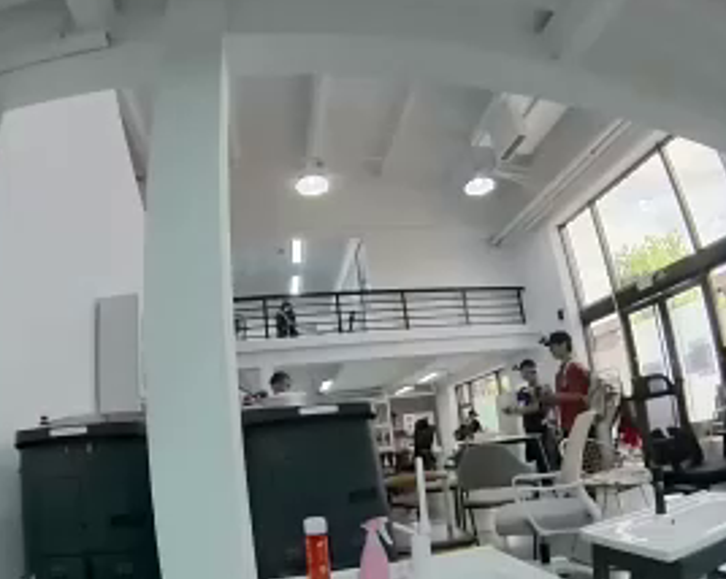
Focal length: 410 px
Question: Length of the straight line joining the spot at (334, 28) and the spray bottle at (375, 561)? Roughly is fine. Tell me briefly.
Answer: About 1.8 m apart.

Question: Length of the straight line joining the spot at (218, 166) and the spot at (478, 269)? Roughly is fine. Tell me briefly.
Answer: About 7.1 m apart.

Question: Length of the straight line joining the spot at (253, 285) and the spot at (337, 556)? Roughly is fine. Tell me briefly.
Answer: About 6.2 m apart.

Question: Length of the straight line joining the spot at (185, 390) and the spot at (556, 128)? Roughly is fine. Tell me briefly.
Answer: About 6.9 m apart.

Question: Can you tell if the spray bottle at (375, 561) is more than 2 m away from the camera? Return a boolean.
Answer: False

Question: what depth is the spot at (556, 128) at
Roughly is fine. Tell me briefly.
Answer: Around 6.2 m.

